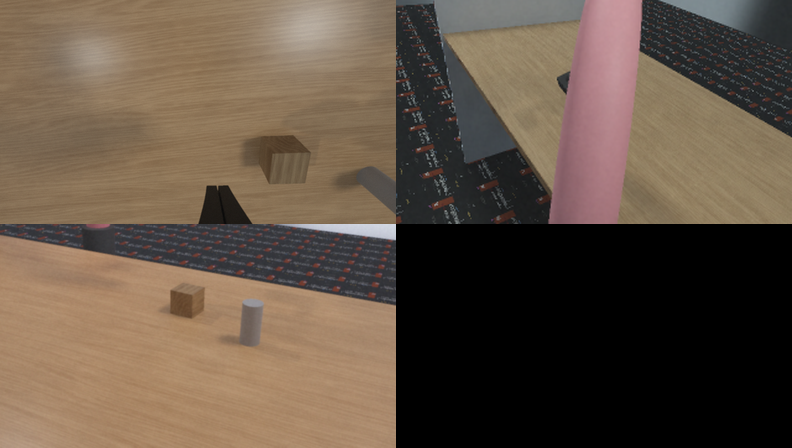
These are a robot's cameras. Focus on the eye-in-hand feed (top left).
- How far away is the cube from the hand's fingertips? Report lengths in centimetres.
= 13.2
- Is 10 centimetres more than the distance from the fingertips to the cylinder? True or false?
= false
